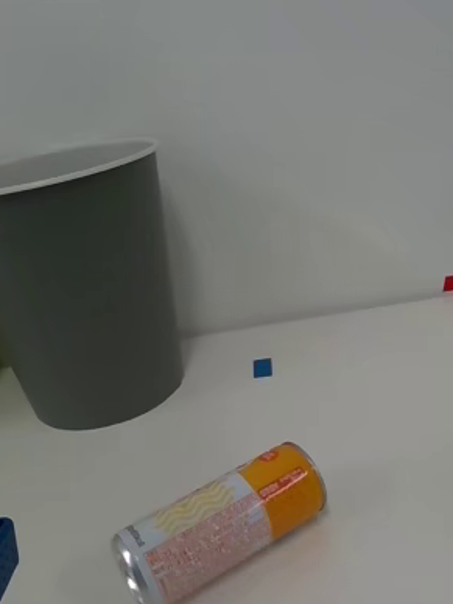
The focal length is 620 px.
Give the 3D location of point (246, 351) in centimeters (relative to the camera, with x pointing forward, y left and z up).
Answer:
(65.8, -2.2, -5.4)

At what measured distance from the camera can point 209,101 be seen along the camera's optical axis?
62.9 cm

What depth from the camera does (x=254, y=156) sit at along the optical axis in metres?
0.649

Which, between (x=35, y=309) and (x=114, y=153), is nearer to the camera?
(x=35, y=309)

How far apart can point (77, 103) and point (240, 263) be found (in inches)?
9.26

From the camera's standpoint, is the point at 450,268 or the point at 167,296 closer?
the point at 167,296

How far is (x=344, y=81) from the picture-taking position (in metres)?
0.622

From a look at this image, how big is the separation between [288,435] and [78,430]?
7.89 inches

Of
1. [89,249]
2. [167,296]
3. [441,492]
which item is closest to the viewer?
[441,492]

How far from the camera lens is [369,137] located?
643 mm

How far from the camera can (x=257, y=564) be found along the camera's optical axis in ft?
1.237

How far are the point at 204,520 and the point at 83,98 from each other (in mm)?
448

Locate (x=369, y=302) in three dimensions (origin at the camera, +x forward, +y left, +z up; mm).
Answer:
(713, -166, -2)

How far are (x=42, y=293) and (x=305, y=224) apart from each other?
0.304 metres

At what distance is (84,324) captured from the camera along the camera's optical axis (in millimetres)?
520

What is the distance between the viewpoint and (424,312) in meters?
0.676

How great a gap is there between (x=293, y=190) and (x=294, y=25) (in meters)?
0.157

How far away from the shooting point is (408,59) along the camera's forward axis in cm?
61.4

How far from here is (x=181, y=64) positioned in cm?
61.5

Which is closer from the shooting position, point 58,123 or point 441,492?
point 441,492

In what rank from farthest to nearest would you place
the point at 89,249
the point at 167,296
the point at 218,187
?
the point at 218,187 > the point at 167,296 > the point at 89,249

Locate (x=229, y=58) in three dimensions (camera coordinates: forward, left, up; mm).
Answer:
(614, -3, 235)

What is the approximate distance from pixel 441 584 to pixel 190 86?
0.497 metres
